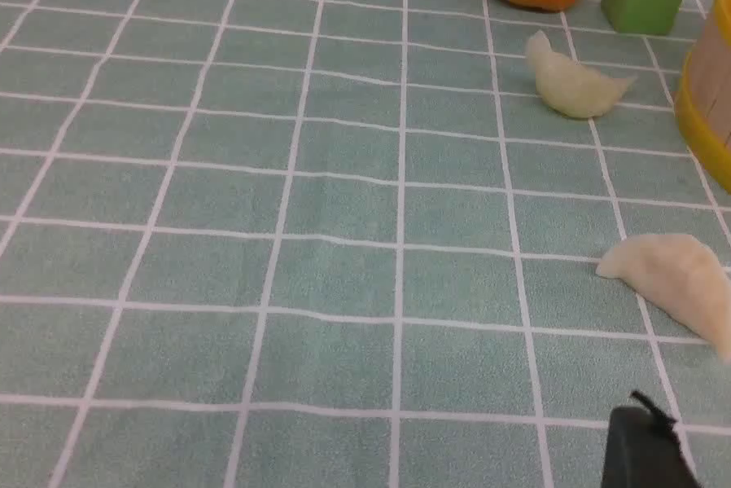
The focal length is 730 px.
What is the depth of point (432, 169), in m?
0.326
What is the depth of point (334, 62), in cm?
37.9
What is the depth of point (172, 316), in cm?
25.0
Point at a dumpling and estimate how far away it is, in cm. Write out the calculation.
Pixel: (676, 287)
Edge pixels: (664, 310), (708, 246)
Size in the image = sqrt((708 - 664)^2 + (310 - 246)^2) = 78 px
Actual size: about 2.9 cm
Depth = focal length * actual size / size in the image = 730 * 2.9 / 78 = 27.1 cm
